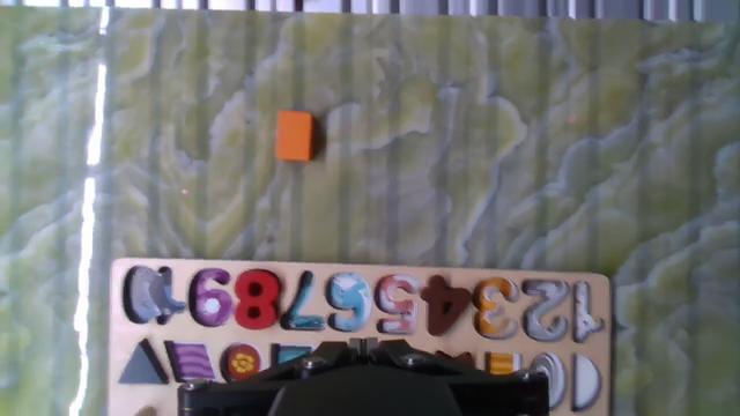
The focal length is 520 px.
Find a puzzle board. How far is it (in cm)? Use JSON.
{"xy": [214, 318], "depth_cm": 43.1}
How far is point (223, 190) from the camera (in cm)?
43.8
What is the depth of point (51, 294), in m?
0.443
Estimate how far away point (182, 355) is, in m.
0.432
